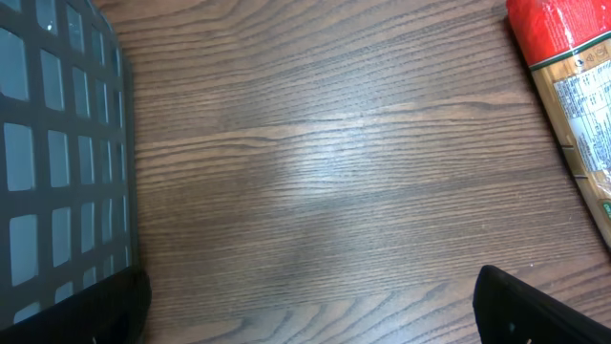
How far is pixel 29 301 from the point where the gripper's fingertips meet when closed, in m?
0.117

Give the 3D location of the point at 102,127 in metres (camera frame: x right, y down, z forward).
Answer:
(-0.132, -0.029, 0.198)

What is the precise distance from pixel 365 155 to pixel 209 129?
13.5 cm

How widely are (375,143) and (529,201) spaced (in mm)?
152

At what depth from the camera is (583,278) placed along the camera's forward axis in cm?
28.5

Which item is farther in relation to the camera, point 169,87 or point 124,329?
point 169,87

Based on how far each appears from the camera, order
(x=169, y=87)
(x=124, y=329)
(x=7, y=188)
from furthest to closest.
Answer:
(x=169, y=87) → (x=7, y=188) → (x=124, y=329)

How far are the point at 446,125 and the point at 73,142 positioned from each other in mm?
273

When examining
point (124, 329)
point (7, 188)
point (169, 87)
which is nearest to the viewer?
point (124, 329)

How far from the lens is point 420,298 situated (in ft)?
0.906

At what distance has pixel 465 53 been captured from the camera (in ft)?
0.903

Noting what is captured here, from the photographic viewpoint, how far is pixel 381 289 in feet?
0.899

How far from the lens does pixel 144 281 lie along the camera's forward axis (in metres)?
0.086

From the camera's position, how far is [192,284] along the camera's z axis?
26.4 cm

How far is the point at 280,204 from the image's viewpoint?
0.878ft

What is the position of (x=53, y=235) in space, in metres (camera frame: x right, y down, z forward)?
(-0.118, 0.029, 0.143)

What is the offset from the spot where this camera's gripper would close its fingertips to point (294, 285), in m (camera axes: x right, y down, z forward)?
(-0.010, 0.064, 0.174)

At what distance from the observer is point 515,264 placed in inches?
11.07

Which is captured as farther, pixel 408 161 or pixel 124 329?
pixel 408 161

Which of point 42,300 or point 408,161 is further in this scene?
point 408,161

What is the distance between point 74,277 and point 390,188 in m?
0.228

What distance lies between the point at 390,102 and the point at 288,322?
21.2 cm

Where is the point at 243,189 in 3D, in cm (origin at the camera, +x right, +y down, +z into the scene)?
(-5.4, 1.4, 26.6)

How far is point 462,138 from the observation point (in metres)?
0.276

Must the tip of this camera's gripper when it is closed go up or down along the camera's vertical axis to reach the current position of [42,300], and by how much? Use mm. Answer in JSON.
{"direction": "down", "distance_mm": 22}

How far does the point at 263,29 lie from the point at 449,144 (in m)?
0.192

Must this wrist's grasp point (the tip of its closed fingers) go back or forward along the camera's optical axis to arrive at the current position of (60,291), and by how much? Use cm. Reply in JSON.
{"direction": "forward", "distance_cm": 5.0}
